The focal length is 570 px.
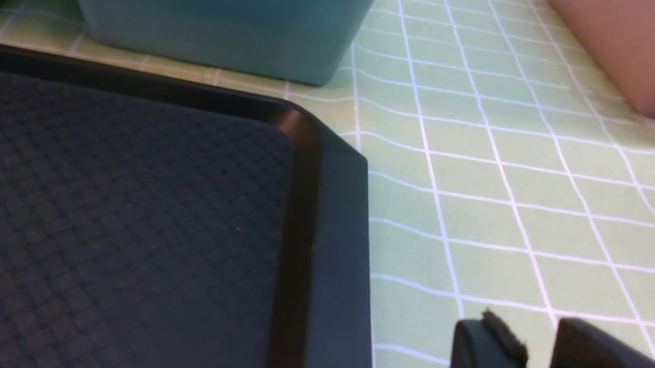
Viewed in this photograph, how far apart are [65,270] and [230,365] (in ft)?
0.277

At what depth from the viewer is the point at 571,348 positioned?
100mm

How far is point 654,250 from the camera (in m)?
0.332

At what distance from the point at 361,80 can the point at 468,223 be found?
5.66 inches

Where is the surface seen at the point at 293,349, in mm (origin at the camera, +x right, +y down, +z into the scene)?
(-14, 66, 224)

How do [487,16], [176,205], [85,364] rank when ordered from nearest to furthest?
1. [85,364]
2. [176,205]
3. [487,16]

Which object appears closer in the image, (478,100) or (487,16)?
(478,100)

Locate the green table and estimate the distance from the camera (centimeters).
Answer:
[498,162], 36.9 centimeters

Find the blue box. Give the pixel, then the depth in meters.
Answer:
(227, 24), 0.361 meters

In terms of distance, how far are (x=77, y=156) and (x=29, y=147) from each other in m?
0.025

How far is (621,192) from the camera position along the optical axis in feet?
1.210

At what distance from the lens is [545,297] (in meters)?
0.289

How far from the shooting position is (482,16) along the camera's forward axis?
535 mm

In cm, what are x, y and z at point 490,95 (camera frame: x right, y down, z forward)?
(12.1, -6.5, 43.0)

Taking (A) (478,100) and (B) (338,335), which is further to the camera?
(A) (478,100)

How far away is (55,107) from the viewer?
324mm

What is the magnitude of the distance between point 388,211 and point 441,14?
27.4 centimetres

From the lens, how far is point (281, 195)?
1.003ft

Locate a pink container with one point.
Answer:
[623, 43]

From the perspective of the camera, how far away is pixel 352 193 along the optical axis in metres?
0.296
